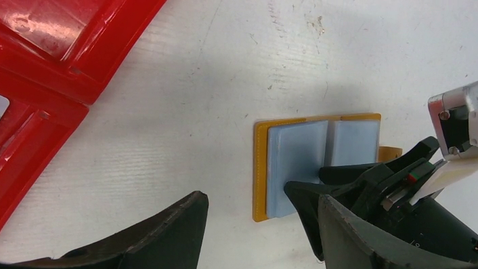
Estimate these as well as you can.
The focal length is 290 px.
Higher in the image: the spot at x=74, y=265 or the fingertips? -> In the image, the fingertips appear higher than the spot at x=74, y=265.
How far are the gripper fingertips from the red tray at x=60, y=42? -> I'd put it at 161 millimeters.
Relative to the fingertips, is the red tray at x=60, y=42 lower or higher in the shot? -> In the shot, the red tray at x=60, y=42 appears higher than the fingertips.
